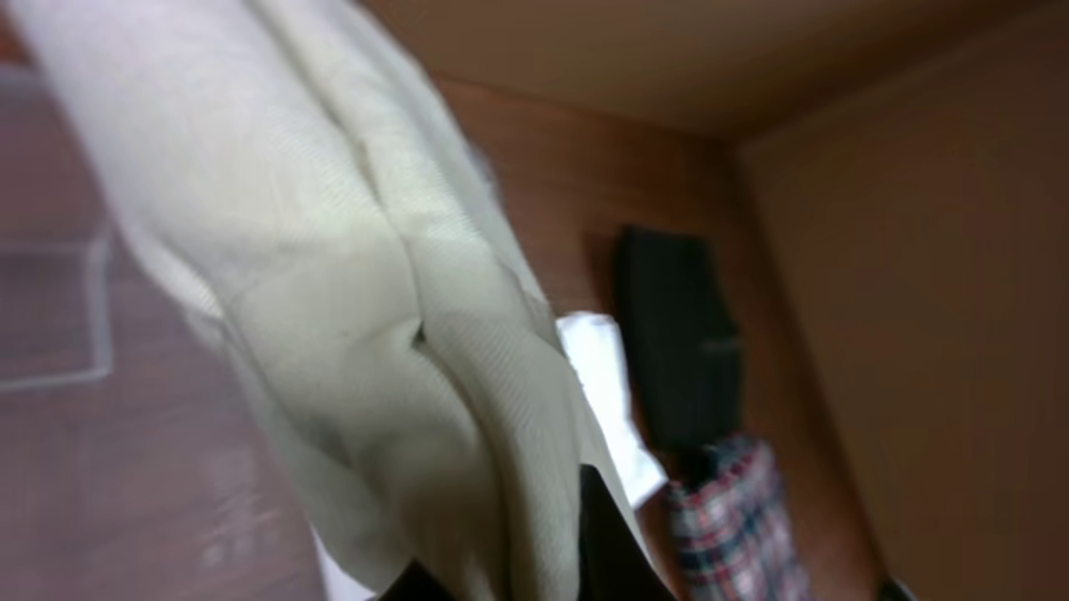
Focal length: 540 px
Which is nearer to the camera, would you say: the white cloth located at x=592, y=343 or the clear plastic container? clear plastic container
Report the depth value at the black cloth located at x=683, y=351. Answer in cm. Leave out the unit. 57.4
